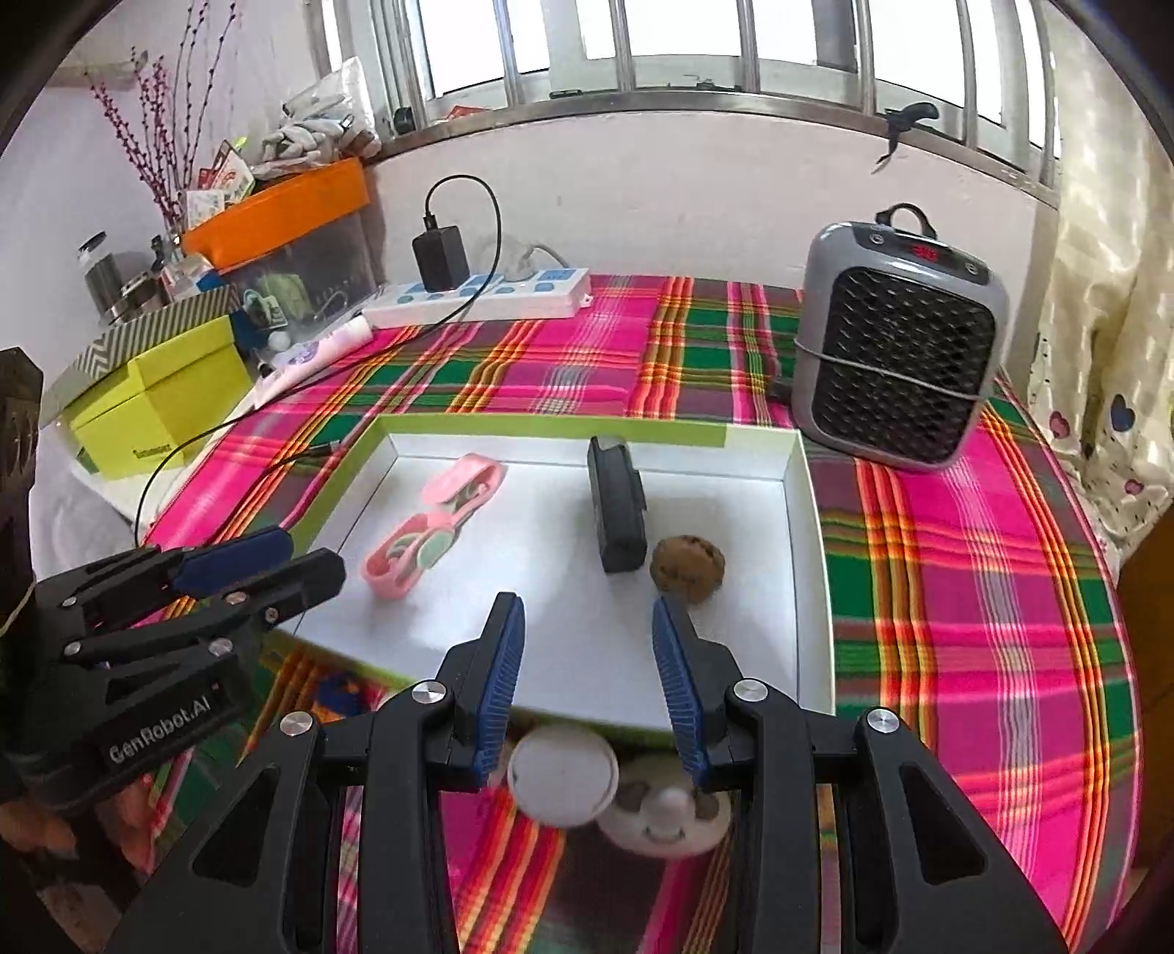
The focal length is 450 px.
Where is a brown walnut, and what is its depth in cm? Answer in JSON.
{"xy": [688, 562], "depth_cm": 17.3}
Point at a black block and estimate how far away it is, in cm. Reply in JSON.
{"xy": [617, 503], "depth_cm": 19.5}
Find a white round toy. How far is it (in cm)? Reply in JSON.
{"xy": [566, 778], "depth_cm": 11.6}
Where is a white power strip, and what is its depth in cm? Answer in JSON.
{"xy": [489, 299], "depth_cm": 39.9}
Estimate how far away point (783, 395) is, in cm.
27.6
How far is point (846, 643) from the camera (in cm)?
16.2
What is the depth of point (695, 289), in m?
0.423
